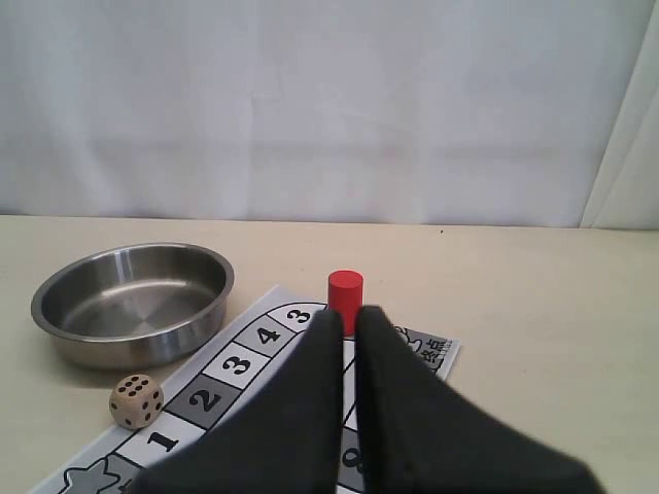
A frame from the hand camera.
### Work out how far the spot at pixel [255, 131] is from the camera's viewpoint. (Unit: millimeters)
674 millimeters.

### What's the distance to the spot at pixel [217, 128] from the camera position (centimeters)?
67.3 centimeters.

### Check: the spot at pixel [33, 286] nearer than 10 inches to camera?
No.

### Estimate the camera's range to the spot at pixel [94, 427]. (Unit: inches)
15.2 inches.

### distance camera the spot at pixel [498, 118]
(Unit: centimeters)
65.5 centimeters.

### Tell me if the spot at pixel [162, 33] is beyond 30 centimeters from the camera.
Yes.

